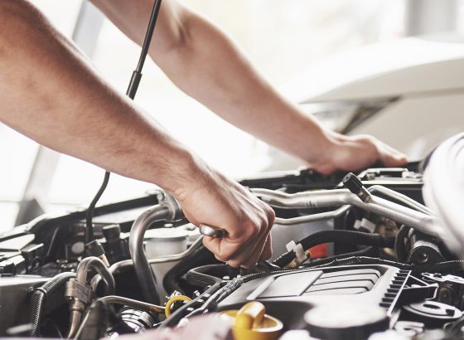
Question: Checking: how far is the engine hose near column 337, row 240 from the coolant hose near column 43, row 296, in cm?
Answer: About 43.8 centimeters

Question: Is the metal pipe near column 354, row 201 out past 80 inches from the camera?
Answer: No

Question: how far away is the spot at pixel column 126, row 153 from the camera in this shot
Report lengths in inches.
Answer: About 45.6 inches

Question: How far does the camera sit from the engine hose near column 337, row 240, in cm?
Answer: About 131.7 centimeters

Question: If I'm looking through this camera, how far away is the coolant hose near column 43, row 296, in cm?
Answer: About 112.6 centimeters

